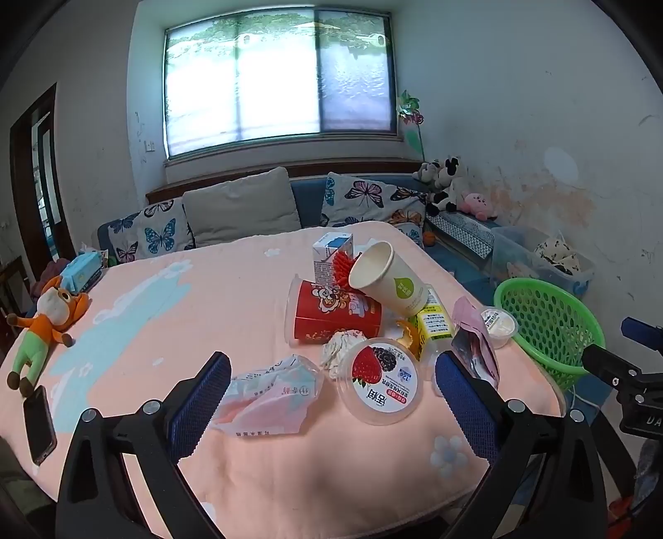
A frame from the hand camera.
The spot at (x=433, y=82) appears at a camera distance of 130.2 centimetres.
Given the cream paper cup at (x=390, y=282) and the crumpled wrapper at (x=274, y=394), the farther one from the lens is the cream paper cup.
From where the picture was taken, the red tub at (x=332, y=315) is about 30.0 centimetres away.
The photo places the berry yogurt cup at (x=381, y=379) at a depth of 23.5 centimetres.
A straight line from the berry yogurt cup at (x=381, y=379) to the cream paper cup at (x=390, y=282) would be 10.3 centimetres long.
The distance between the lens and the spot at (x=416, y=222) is 135.8 centimetres.
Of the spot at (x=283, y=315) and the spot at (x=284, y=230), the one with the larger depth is the spot at (x=284, y=230).
